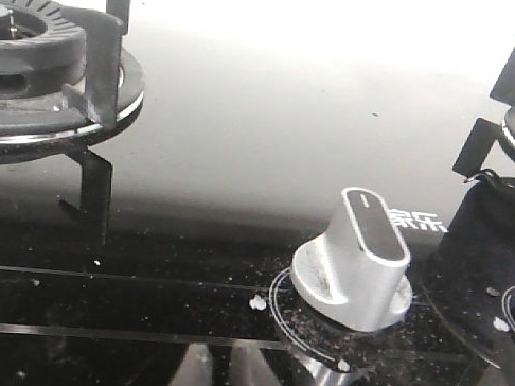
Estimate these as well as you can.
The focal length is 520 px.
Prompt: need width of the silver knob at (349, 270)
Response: Close to 3.8 cm.

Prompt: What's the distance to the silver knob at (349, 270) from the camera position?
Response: About 17.0 cm from the camera.

